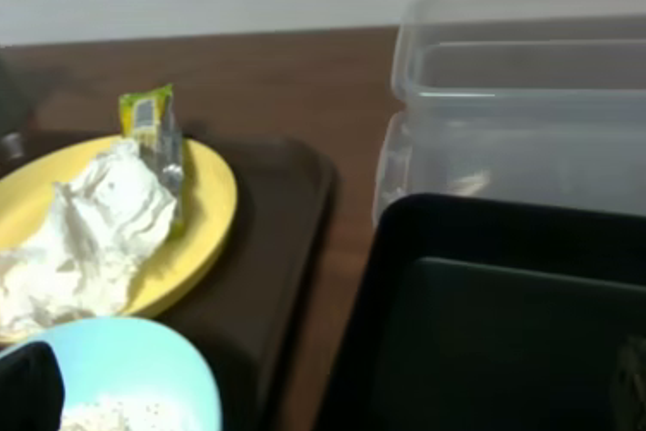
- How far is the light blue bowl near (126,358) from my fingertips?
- Approx. 0.184 m
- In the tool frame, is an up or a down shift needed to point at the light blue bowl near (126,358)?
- Down
